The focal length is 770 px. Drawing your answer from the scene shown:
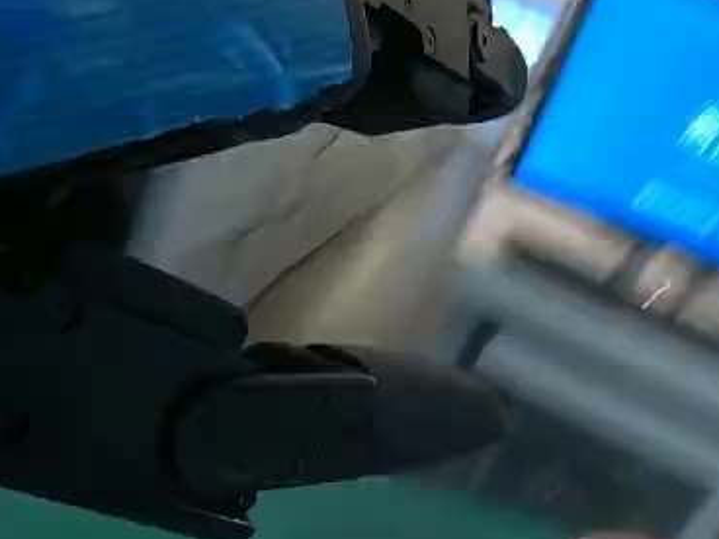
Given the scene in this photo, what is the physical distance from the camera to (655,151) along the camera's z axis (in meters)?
1.041

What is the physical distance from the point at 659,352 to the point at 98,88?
1132mm

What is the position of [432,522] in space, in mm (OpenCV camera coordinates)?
(46, 160, 475)

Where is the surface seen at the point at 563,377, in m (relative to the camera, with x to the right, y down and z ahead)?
(0.298, 0.158, 1.105)

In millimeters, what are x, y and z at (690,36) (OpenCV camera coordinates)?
(428, -301, 992)

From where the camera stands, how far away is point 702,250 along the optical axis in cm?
109.0

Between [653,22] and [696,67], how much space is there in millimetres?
84

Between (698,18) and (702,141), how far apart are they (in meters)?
0.159

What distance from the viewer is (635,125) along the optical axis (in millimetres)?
1030

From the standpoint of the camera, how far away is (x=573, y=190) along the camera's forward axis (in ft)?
3.485

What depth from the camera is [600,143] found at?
103.9 cm

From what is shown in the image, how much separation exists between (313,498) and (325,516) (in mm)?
14

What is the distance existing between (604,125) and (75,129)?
104.8cm

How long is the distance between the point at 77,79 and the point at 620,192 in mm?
1077

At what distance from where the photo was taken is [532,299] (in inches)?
43.31

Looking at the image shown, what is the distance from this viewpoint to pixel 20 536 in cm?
33.0

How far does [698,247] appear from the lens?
1.089m

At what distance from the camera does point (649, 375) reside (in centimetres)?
107.1
